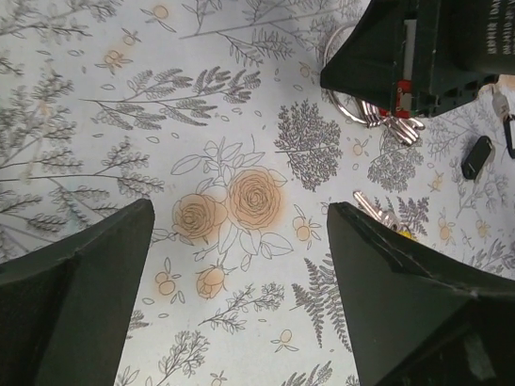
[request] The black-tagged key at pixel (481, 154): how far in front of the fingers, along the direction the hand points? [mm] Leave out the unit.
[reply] 149
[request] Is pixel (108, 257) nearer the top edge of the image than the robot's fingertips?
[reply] no
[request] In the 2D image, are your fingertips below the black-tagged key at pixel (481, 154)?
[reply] yes
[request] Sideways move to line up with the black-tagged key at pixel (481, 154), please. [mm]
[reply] right: 229
